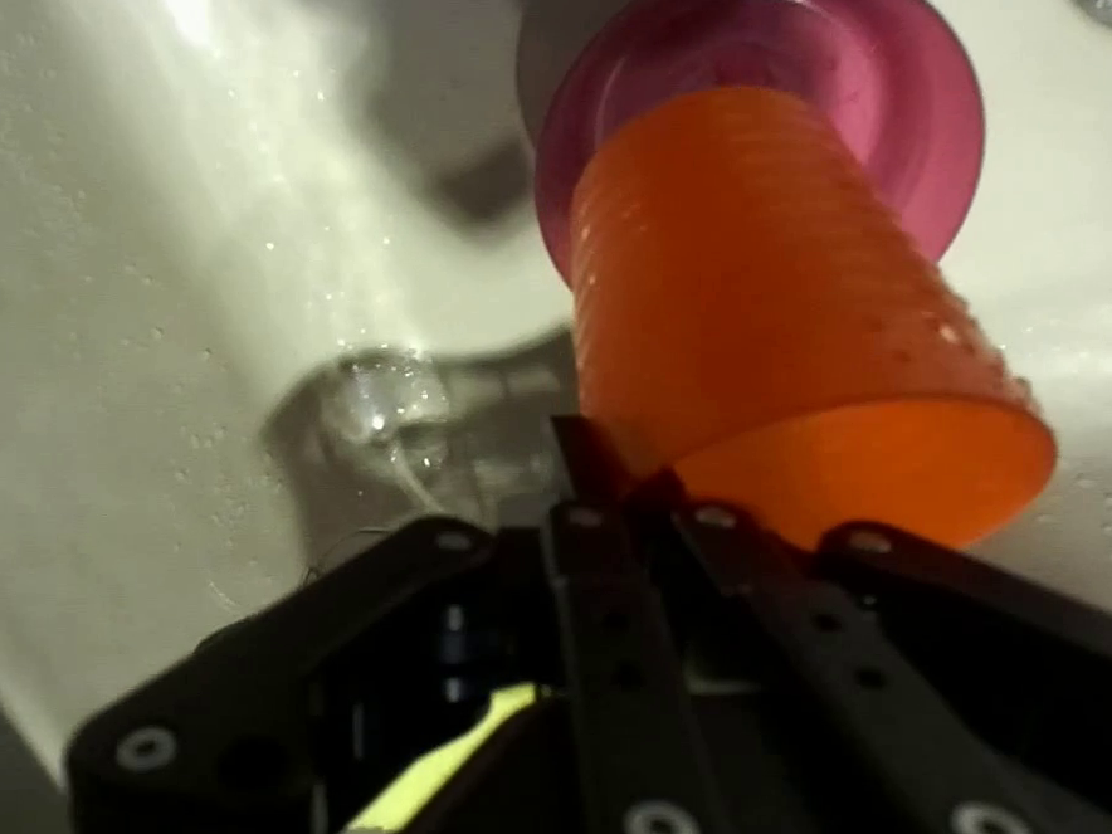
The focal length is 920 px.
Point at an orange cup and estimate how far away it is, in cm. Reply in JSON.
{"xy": [796, 378], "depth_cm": 13.3}
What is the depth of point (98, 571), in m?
0.274
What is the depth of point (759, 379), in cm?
13.6
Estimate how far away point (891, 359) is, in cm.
13.3
